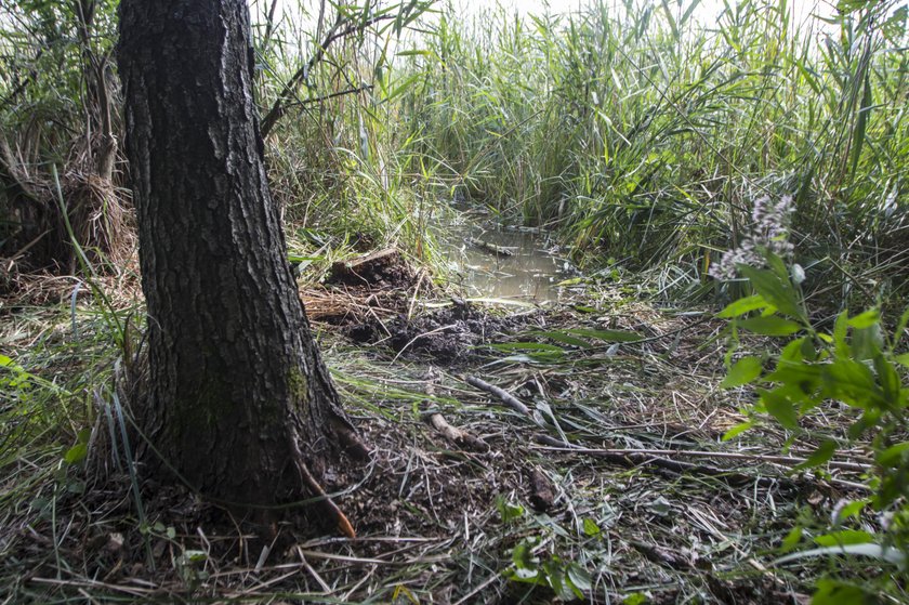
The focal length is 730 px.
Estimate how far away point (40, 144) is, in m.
2.811
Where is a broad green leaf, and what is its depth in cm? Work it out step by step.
Pixel: (851, 383)
Endpoints: (824, 368), (882, 400)
Size in pixels = √((882 - 824)² + (400 - 368)²) = 66 px
Actual size ≈ 9.6 cm
Depth = focal length × actual size / size in pixels = 730 × 9.6 / 66 = 106.2 cm
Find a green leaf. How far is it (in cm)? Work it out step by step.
Pixel: (861, 121)
Endpoints: (853, 178), (870, 70)
Size in pixels = √((870 - 853)² + (178 - 70)²) = 109 px
Actual size ≈ 30.3 cm
Depth = focal length × actual size / size in pixels = 730 × 30.3 / 109 = 202.9 cm
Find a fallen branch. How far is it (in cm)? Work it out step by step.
Pixel: (677, 464)
Endpoints: (535, 438), (866, 490)
Size in pixels = √((866 - 535)² + (490 - 438)²) = 335 px
Actual size ≈ 78.1 cm
Depth = focal length × actual size / size in pixels = 730 × 78.1 / 335 = 170.2 cm
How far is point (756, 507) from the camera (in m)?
1.550
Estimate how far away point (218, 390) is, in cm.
142.2
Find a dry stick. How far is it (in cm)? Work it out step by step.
Pixel: (722, 454)
Endpoints: (543, 447), (868, 467)
Size in pixels = √((868 - 543)² + (467 - 447)²) = 326 px
Actual size ≈ 71.8 cm
Depth = focal length × actual size / size in pixels = 730 × 71.8 / 326 = 160.8 cm
